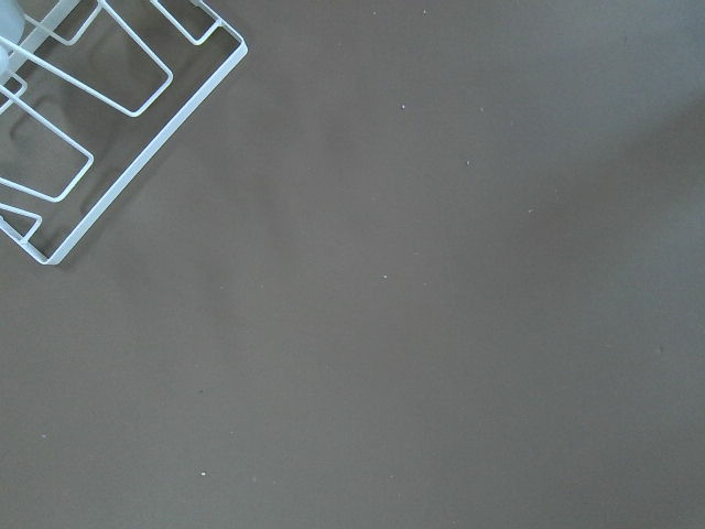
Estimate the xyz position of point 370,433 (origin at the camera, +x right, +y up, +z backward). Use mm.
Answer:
(13, -126, -387)

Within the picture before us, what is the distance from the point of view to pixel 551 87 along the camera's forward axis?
39.6 centimetres

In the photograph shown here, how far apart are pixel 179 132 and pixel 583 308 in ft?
1.112

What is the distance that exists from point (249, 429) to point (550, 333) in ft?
0.785

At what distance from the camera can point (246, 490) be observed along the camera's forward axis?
1.270ft

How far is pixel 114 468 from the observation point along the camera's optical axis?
1.278ft

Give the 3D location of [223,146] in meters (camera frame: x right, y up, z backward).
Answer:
(-0.101, 0.094, -0.398)

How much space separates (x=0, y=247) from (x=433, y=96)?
35.8cm

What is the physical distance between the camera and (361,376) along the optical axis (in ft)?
1.278

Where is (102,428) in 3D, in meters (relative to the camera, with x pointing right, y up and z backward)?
(-0.191, -0.123, -0.391)

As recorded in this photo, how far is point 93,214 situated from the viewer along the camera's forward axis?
15.70 inches

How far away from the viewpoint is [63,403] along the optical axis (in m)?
0.392

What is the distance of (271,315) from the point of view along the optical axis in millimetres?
392

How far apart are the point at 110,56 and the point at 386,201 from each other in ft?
0.811

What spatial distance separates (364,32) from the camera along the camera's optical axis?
1.312 ft

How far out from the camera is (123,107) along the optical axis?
403 millimetres

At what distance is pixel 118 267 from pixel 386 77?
0.833 ft

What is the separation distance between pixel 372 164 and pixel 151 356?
225 mm
